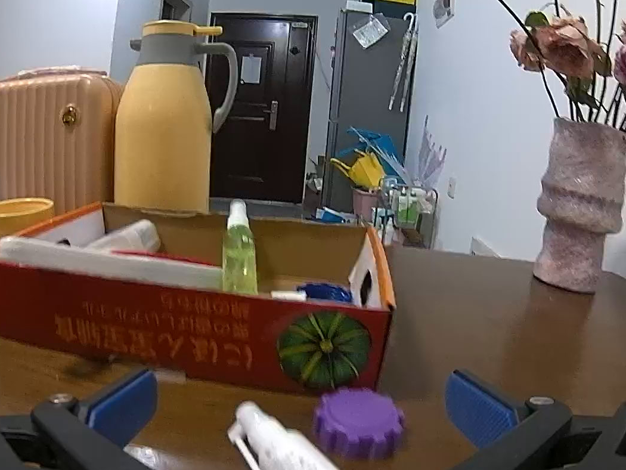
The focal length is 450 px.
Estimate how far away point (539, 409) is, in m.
0.08
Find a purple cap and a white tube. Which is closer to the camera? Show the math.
Purple cap: pixel (359, 423), depth ~ 24.1 cm
White tube: pixel (296, 455), depth ~ 20.4 cm
Compare the depths: 20.4 < 24.1
Answer: white tube
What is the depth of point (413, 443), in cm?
25.0
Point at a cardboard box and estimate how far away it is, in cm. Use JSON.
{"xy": [183, 315], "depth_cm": 27.8}
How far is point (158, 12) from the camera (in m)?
3.04
